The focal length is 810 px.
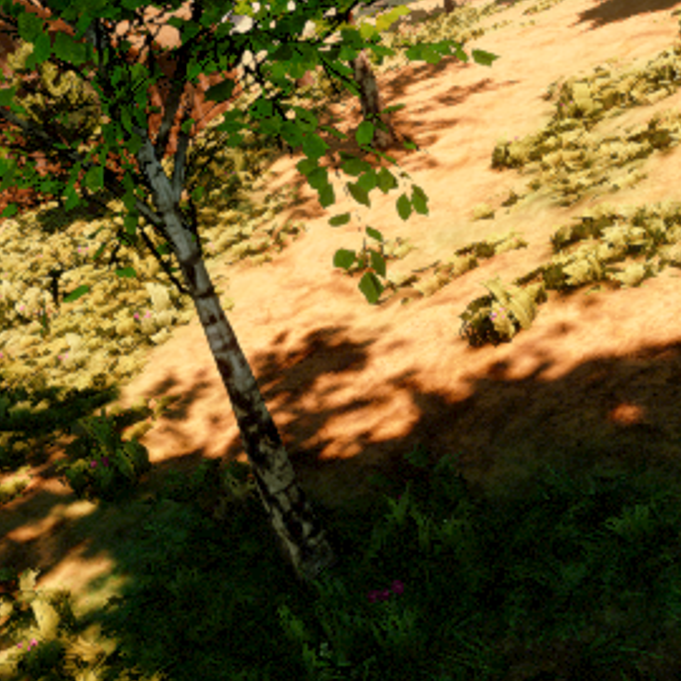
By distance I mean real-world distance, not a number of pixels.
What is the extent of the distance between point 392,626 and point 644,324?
2.98m

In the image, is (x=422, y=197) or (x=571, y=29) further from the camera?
(x=571, y=29)

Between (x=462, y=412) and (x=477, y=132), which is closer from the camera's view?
(x=462, y=412)

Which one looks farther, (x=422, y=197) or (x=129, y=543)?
(x=129, y=543)

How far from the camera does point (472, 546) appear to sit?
15.2 feet

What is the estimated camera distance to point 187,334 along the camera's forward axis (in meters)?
9.34

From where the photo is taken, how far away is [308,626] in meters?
4.27

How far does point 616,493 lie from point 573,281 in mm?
2281

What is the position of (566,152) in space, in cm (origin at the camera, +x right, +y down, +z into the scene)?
(241, -214, 934)

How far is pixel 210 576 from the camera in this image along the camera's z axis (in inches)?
202

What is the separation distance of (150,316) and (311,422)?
378 centimetres

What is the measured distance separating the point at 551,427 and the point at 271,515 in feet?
6.22

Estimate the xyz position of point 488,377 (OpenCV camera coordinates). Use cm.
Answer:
(102, 22, 632)

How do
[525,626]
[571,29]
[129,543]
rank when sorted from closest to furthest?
[525,626] → [129,543] → [571,29]

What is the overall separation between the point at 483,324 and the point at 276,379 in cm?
203

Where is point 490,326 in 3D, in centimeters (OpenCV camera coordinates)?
(113, -16, 683)

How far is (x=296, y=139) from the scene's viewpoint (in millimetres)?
2030

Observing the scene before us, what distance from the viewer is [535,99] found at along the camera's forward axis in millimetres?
11699

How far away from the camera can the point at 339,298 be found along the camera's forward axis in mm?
8962

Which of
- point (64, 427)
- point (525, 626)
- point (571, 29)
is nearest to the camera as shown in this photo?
point (525, 626)

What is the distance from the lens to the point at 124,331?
986 centimetres

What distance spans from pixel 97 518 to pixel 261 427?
2.44 meters

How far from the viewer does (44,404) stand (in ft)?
27.7
